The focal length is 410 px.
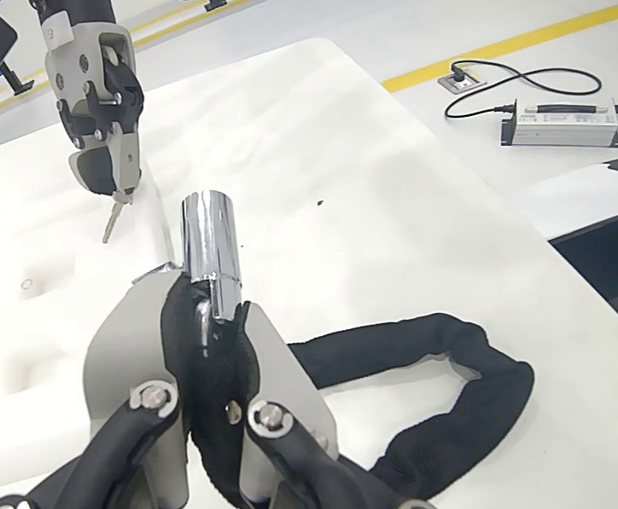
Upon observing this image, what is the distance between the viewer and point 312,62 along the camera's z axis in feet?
1.922

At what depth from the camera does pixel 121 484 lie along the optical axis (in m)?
0.067

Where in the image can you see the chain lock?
[206, 228]

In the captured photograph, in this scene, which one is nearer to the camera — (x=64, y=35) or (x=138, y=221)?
(x=64, y=35)

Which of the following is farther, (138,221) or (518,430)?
(138,221)

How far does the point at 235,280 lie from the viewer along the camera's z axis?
5.20 inches

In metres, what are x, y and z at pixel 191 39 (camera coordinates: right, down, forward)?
(-0.678, -1.257, 2.447)

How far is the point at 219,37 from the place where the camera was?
7.769 ft

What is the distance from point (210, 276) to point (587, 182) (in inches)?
29.74

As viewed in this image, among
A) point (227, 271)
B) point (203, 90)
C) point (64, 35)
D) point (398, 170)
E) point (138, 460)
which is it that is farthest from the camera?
point (203, 90)

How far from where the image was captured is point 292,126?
0.485 metres

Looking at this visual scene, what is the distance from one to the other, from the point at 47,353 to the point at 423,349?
25.5 cm

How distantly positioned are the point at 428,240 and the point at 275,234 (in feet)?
0.397

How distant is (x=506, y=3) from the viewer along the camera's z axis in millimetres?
1966

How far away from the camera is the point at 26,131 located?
2149 mm

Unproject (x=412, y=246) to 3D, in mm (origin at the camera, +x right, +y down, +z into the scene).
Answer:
(77, -5, 338)

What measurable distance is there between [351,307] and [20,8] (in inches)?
123.67

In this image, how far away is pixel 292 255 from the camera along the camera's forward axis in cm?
34.3
